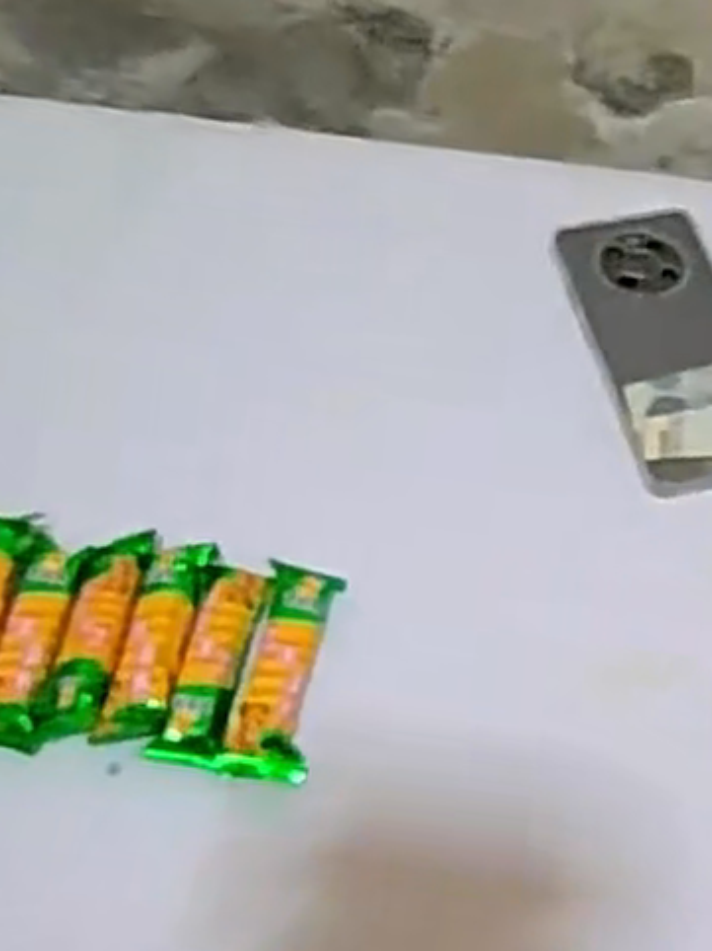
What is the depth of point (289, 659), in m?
0.55
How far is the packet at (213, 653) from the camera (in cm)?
54.9
